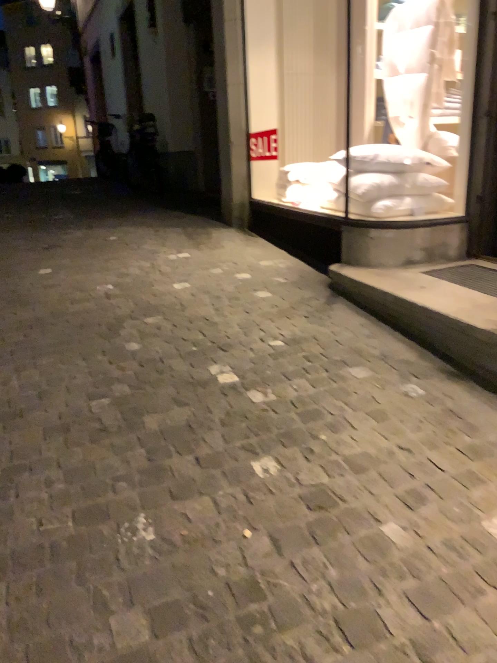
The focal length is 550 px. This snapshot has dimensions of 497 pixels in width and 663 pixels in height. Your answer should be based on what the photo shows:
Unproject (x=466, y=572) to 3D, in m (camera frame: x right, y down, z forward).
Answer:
(0.58, 0.66, 1.47)

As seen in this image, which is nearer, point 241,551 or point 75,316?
point 241,551

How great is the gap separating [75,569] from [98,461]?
1.61 feet

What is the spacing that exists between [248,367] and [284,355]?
218 mm

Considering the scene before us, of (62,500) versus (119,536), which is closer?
(119,536)

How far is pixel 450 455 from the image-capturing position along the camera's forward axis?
1942mm

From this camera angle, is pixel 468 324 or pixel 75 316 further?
pixel 75 316

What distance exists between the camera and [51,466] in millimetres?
1960

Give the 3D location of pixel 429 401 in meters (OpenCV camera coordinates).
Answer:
(0.75, 0.32, 2.29)

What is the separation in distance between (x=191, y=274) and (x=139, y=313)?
82cm

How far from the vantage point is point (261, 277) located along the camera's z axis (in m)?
3.93

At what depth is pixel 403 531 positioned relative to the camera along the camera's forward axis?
1.61 metres

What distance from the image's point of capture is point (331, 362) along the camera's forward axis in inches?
103

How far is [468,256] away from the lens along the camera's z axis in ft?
11.8

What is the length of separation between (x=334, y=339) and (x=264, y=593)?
63.5 inches

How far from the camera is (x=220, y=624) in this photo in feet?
4.45

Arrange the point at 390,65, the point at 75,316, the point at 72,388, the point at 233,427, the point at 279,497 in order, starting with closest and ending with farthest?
the point at 279,497 → the point at 233,427 → the point at 72,388 → the point at 75,316 → the point at 390,65

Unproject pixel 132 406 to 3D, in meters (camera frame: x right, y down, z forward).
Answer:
(-0.48, 0.34, 2.32)

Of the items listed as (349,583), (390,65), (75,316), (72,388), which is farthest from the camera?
(390,65)

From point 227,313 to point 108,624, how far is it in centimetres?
208

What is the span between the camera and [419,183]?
143 inches

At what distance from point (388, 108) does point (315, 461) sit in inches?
132

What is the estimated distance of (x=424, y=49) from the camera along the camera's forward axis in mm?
4023
